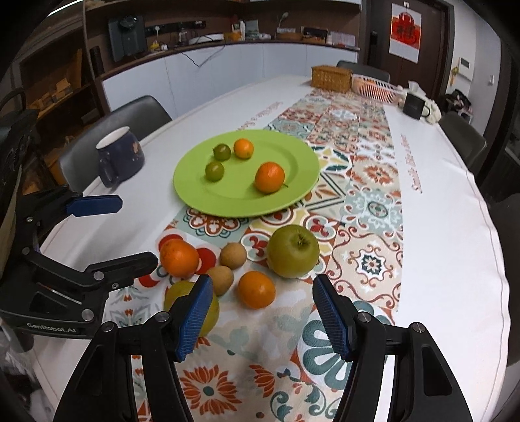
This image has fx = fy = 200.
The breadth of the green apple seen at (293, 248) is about 2 inches.
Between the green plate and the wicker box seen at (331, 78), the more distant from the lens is the wicker box.
